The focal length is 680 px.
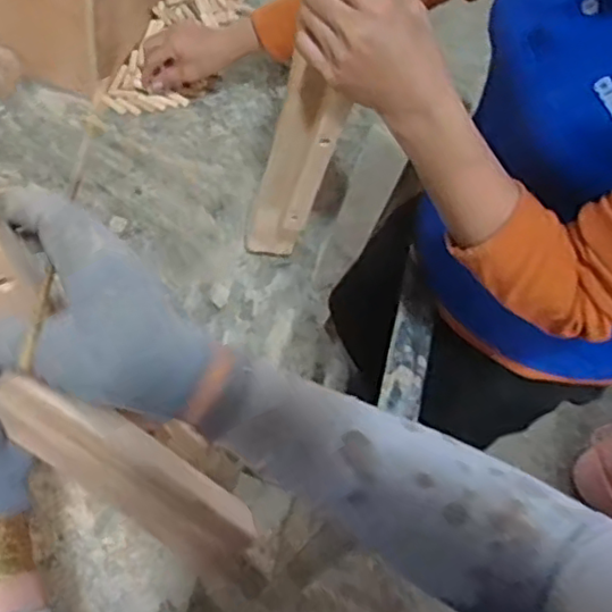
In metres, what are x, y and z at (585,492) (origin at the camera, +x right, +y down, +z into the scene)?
(0.547, 0.361, 1.626)

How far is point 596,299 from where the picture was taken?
1.765 feet

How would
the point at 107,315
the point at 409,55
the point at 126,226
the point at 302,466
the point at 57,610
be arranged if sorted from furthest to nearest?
1. the point at 126,226
2. the point at 57,610
3. the point at 409,55
4. the point at 302,466
5. the point at 107,315

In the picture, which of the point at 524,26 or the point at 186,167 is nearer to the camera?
the point at 524,26

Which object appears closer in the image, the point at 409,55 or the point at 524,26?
the point at 409,55

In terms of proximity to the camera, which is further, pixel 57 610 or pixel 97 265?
pixel 57 610

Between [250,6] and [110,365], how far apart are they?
0.787 meters

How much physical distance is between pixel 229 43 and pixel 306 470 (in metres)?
0.545

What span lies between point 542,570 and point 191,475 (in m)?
0.211

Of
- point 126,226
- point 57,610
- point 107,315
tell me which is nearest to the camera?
point 107,315

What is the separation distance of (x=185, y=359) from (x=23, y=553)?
0.146 m

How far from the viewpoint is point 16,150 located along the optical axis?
749mm

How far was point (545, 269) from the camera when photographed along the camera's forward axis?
0.534 metres

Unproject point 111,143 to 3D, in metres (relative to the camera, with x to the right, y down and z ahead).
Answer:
(-0.236, -0.196, 0.783)

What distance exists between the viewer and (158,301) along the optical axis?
1.140 ft

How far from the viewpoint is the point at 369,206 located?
1849mm

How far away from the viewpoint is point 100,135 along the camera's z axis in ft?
2.567

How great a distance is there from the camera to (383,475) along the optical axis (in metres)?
0.367

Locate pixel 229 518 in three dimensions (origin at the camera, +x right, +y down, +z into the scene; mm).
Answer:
(-56, 141, 491)

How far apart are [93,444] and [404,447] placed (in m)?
0.177

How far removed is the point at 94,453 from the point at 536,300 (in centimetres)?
34.1

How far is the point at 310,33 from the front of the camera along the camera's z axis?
1.493 feet

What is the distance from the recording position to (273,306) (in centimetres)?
72.7
